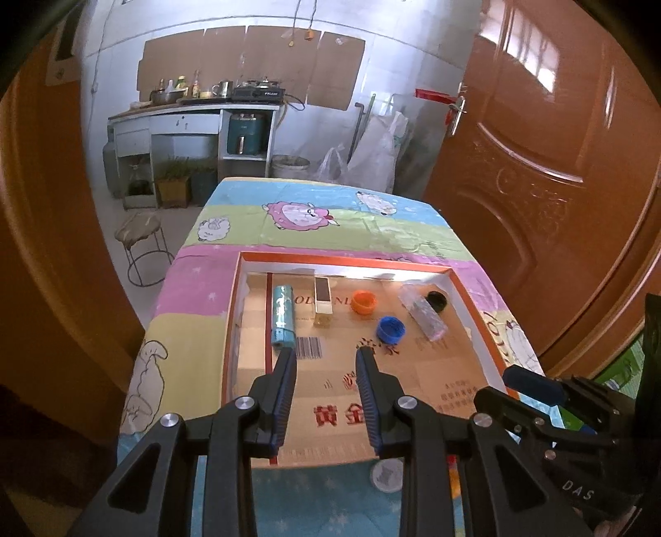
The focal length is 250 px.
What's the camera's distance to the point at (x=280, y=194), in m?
0.48

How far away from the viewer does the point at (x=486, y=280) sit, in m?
0.42

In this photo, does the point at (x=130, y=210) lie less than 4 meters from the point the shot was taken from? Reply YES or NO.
YES

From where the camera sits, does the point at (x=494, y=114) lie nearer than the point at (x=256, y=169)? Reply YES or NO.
YES

